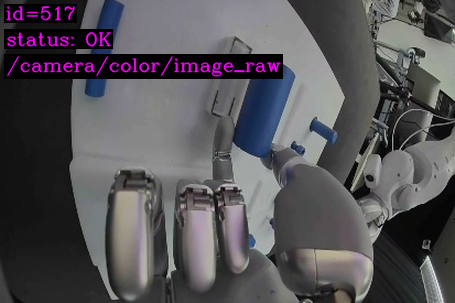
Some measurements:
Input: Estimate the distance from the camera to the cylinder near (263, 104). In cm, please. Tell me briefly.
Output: About 10.6 cm from the camera.
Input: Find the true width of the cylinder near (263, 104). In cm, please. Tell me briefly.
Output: Roughly 3.1 cm.
